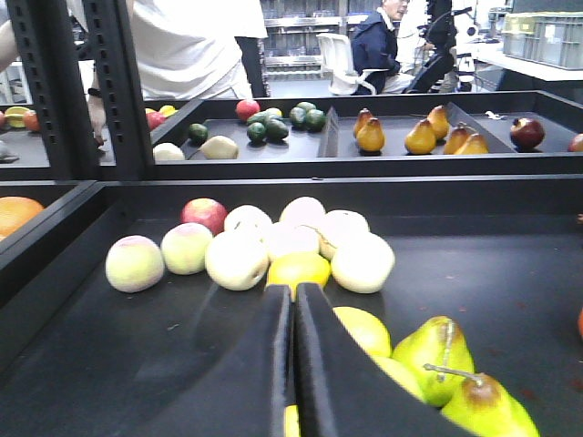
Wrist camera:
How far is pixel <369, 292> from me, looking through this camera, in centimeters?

60.3cm.

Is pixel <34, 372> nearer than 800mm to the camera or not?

Yes.

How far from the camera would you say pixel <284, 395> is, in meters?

0.069m.

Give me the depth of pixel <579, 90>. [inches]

73.2in.

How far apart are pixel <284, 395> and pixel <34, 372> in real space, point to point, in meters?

0.536m.

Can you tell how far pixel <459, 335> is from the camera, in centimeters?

42.0cm.

